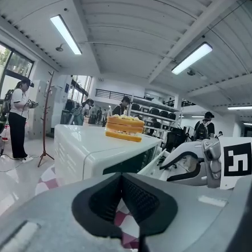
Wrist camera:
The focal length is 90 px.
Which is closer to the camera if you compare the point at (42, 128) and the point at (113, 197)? the point at (113, 197)
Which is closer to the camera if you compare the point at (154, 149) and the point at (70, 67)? the point at (154, 149)
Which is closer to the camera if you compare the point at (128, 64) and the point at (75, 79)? the point at (128, 64)
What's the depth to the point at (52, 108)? ~2.57 meters
